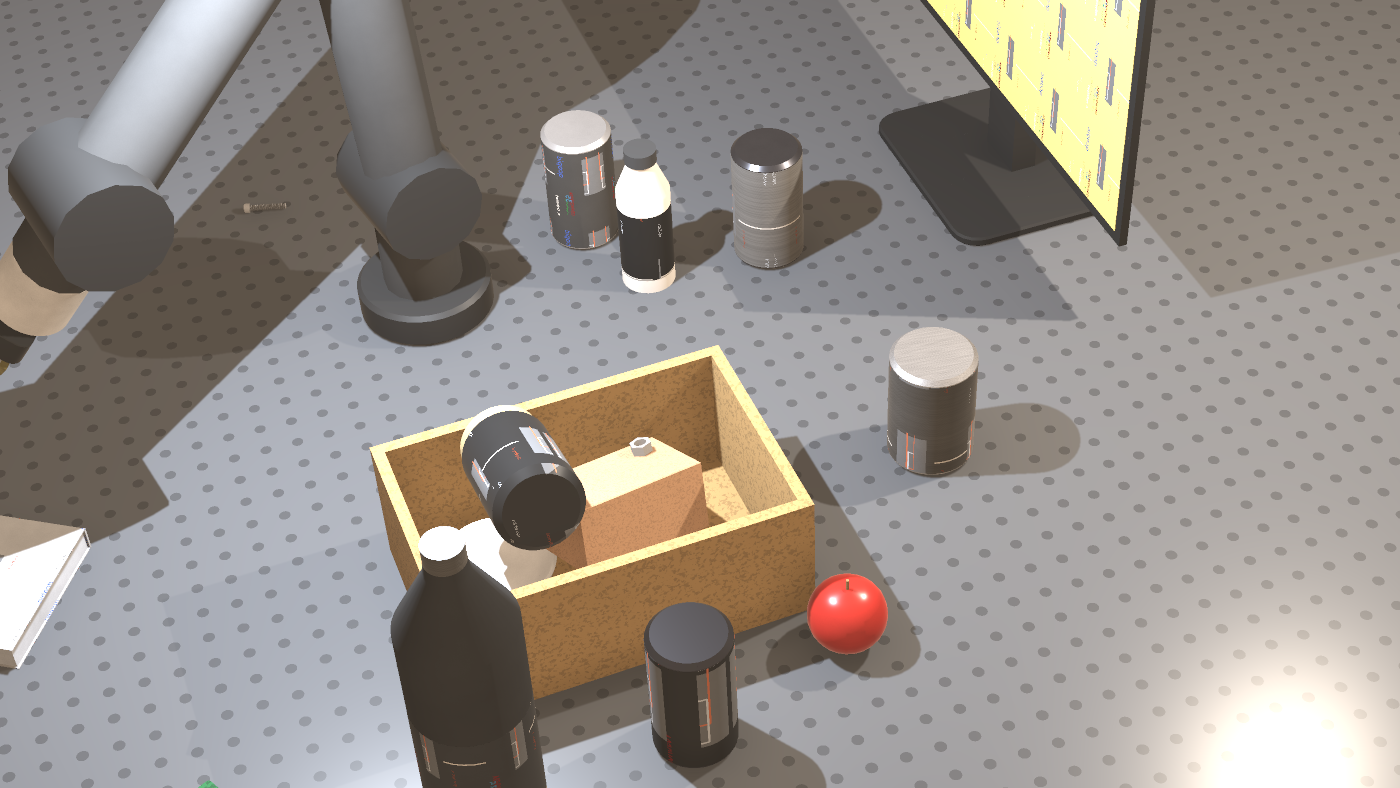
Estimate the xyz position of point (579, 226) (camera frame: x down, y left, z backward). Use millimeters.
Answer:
(-159, 114, -2100)

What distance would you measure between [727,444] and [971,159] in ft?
1.604

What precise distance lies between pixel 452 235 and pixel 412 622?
0.600 metres

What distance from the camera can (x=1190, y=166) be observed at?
217.9cm

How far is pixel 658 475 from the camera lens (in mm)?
1762

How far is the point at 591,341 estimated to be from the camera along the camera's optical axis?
2.028 m

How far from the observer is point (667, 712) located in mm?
1630

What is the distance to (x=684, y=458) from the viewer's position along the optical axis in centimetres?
178.5

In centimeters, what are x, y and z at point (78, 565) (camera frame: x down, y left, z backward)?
(14.3, 51.9, -184.9)

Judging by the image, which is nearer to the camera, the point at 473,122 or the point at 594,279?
the point at 594,279

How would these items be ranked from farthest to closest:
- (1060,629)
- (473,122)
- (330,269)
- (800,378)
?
(473,122), (330,269), (800,378), (1060,629)

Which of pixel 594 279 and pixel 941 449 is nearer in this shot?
pixel 941 449

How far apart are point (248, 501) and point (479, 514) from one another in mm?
209

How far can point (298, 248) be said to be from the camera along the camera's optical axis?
214.4 cm

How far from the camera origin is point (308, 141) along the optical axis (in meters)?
2.269

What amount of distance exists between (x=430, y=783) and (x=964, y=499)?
54.9 cm

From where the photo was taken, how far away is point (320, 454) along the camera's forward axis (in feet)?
6.349
